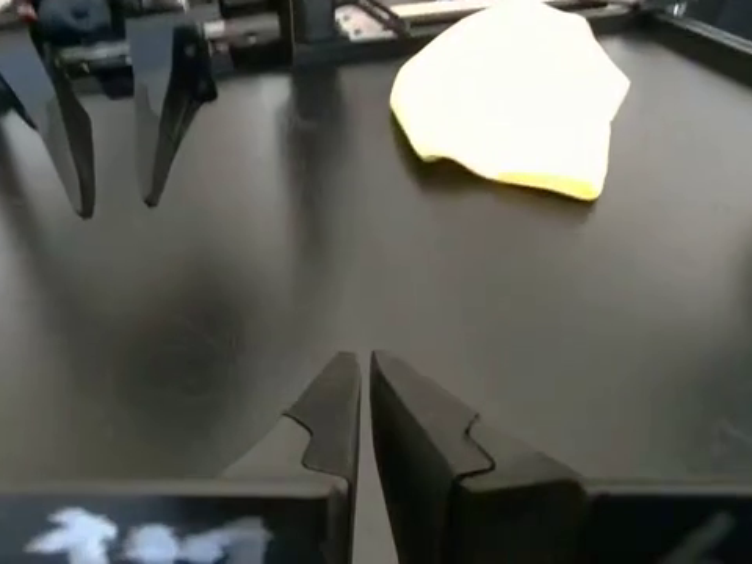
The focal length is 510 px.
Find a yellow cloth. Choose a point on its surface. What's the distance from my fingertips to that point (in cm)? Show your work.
Where the fingertips would meet: pixel (361, 370), depth ≈ 10.9 cm
Yellow cloth: pixel (509, 91), depth ≈ 38.0 cm
Ahead = object depth - fingertip depth = 38.0 - 10.9 = 27.1 cm
Right of the fingertips ≈ 13.8 cm
Down from the fingertips ≈ -16.3 cm
Total distance = √(ahead² + right² + down²) = √(27.1² + 13.8² + (-16.3)²) = 34.5 cm
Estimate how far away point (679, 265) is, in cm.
27.8
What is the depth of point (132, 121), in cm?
45.0
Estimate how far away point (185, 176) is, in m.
0.375
